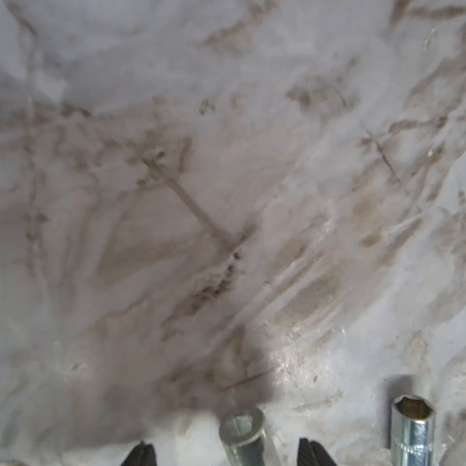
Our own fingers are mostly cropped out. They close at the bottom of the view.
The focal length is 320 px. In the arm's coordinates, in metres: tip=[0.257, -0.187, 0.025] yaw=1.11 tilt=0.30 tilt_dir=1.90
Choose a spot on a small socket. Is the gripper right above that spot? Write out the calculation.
Small socket: pixel (250, 451)
Going straight down, the gripper lands at: (227, 451)
Gap right in the picture ≈ 0.006 m
Gap up in the picture ≈ 0.001 m
Picture right, in the arm's axes = (cos(yaw), sin(yaw)) = (cos(1.11), sin(1.11)) = (0.445, 0.896)
Picture up, in the arm's axes = (-sin(yaw), cos(yaw)) = (-0.896, 0.445)
Move = gap right × picture right + gap up × picture up = 0.006 × (0.445, 0.896) + 0.001 × (-0.896, 0.445) = (0.002, 0.006) m
Target = tip + move = (0.257, -0.187) + (0.002, 0.006) = (0.259, -0.181) m
Distance to move = √(0.002² + 0.006²) = 0.006 m
Lined up (within 0.02 m)? 0.006 < 0.02, so yes
